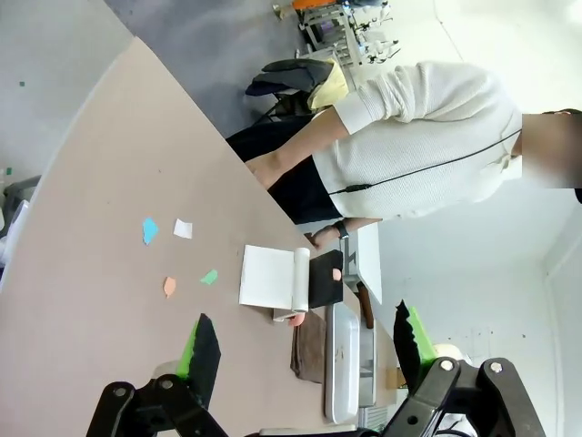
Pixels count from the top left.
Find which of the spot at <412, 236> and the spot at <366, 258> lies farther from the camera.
The spot at <412, 236>, it's more distant.
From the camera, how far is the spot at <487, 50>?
It's roughly 8.5 ft from the lens.
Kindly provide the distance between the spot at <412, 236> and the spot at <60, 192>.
Straight line: 11.2 ft.
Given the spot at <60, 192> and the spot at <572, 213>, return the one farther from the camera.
The farther one is the spot at <572, 213>.
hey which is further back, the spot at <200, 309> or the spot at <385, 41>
The spot at <385, 41>.
